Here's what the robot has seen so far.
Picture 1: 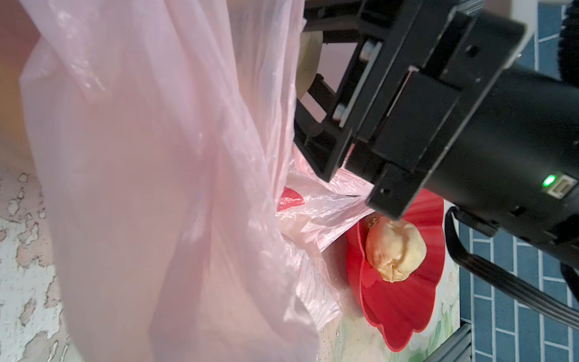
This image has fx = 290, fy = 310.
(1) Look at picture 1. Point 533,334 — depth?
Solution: 66.5 cm
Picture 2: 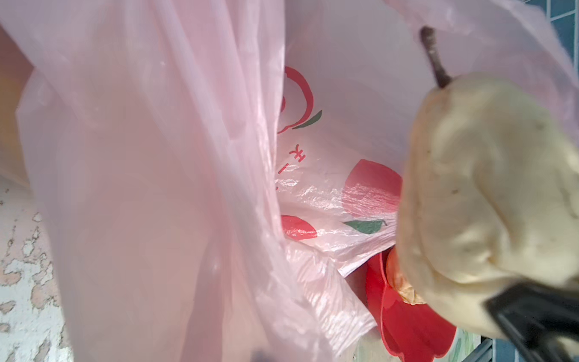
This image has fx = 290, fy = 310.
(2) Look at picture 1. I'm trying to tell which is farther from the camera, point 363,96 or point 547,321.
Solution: Point 547,321
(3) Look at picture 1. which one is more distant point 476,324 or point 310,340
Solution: Point 476,324
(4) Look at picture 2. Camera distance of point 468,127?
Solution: 9.8 cm
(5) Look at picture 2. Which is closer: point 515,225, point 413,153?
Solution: Point 515,225
